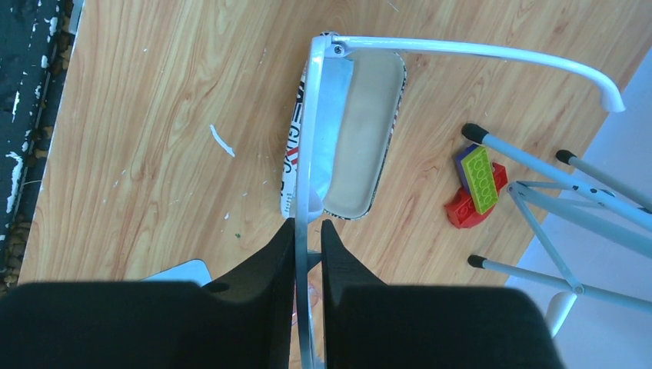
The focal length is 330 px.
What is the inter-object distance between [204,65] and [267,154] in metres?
0.091

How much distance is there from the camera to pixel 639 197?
412 mm

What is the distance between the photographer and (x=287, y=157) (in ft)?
0.867

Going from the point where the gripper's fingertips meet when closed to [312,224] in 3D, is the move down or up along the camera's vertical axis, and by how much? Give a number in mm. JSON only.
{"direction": "down", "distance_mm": 26}

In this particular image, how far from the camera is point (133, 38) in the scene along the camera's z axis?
0.733 ft

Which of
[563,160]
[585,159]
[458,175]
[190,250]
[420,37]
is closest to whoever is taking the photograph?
[190,250]

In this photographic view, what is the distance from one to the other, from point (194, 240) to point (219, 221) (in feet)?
0.093

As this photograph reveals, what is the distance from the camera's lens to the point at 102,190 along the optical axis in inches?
9.90

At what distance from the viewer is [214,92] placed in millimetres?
261

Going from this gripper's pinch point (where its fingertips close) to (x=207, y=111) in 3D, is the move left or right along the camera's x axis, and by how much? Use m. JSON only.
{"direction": "left", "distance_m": 0.086}

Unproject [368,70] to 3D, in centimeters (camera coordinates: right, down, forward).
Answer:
(4.0, -9.8, 28.8)

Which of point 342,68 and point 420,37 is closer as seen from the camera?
point 342,68

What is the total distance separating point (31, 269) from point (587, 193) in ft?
1.626

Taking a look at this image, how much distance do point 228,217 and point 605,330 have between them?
613 mm

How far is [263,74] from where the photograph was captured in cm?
27.3

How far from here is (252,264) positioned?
0.092 metres

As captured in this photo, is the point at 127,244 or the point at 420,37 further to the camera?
the point at 420,37

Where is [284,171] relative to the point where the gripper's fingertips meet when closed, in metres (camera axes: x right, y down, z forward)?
(-0.026, -0.029, 0.118)

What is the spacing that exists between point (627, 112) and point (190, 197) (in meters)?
0.701

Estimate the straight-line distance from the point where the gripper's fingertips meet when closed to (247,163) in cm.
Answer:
16.4

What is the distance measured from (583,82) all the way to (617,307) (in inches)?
13.99

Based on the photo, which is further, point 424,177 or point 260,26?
point 424,177

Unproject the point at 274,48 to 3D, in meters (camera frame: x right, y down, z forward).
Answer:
(-0.040, -0.109, 0.268)

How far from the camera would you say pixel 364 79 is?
0.293m

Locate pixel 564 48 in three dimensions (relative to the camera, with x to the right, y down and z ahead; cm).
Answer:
(32.2, -17.8, 43.6)

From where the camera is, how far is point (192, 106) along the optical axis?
0.845 feet

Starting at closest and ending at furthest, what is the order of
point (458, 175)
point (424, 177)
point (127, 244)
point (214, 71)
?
point (214, 71), point (127, 244), point (424, 177), point (458, 175)
